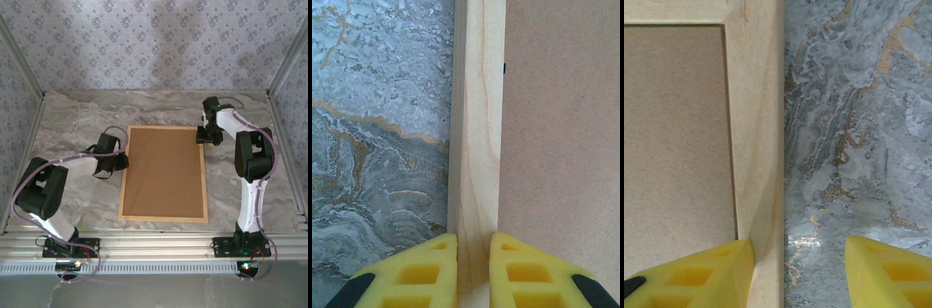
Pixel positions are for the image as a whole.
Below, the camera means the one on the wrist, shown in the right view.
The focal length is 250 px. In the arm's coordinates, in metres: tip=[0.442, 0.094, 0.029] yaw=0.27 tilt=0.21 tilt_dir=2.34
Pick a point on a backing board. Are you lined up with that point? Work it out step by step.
Backing board: pixel (660, 142)
Going straight down, the gripper lands at: (800, 230)
Offset right in the image: about -0.050 m
Offset up in the image: about 0.040 m
Image right, in the arm's axes = (cos(yaw), sin(yaw)) = (cos(0.27), sin(0.27)) = (0.964, 0.267)
Image up, in the arm's axes = (-sin(yaw), cos(yaw)) = (-0.267, 0.964)
Move = offset right * image right + offset up * image up = -0.050 * (0.964, 0.267) + 0.040 * (-0.267, 0.964) = (-0.059, 0.025) m
Target = tip + move = (0.442, 0.094) + (-0.059, 0.025) = (0.383, 0.119) m
Distance to move = sqrt((-0.059)^2 + 0.025^2) = 0.064 m
Lined up (within 0.02 m)? 0.064 >= 0.02, so no
